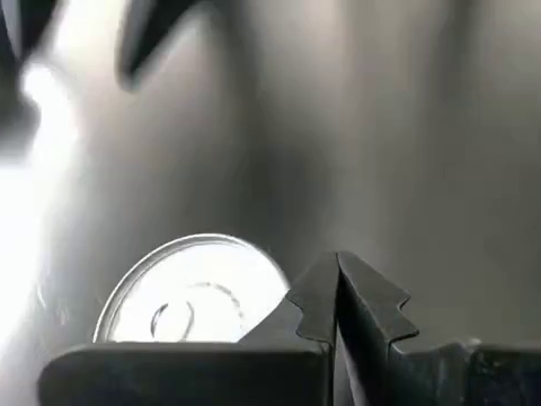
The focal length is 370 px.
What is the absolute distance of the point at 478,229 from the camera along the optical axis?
169 millimetres

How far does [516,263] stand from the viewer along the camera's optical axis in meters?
0.157

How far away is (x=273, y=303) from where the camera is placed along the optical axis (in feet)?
0.579

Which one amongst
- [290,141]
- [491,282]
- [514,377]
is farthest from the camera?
[290,141]

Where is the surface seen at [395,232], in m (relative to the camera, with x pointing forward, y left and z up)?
(0.178, -0.063, -0.015)

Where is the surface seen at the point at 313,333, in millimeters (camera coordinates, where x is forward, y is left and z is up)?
(60, -7, -22)

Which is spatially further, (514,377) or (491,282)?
(491,282)

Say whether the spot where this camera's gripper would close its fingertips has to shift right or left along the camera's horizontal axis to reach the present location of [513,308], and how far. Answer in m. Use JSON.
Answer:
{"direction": "right", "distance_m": 0.086}

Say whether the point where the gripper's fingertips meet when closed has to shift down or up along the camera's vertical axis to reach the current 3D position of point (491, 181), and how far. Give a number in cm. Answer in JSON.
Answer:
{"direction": "up", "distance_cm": 3.1}

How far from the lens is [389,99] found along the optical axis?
0.722 feet

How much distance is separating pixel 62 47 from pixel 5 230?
17.3 cm

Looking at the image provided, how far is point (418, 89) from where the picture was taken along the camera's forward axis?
0.716 feet

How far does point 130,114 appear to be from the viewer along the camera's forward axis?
0.876ft

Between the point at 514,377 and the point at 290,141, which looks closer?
the point at 514,377

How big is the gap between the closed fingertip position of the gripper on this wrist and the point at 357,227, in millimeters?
81

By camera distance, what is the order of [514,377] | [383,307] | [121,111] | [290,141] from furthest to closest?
[121,111]
[290,141]
[383,307]
[514,377]

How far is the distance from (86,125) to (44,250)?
0.095m

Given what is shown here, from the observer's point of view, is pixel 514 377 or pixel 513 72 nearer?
pixel 514 377

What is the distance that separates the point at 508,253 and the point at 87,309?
213 mm

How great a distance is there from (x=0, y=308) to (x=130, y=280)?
0.075 m

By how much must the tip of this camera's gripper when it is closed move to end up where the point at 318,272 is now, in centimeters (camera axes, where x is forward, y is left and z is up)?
(-2.0, 0.9, 0.3)

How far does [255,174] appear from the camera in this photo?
216mm

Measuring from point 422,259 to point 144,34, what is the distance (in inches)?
6.66

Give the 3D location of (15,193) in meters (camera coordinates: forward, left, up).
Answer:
(0.254, 0.166, 0.006)

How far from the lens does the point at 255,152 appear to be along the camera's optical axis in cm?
22.3

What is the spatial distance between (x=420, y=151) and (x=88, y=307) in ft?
0.648

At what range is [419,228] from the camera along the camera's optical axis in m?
0.176
